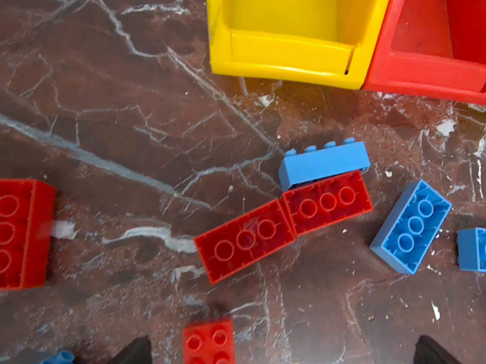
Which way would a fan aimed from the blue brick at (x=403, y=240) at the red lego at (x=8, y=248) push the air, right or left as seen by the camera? left
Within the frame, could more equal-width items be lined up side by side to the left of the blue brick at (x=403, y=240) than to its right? yes
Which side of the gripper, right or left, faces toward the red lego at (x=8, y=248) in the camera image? left
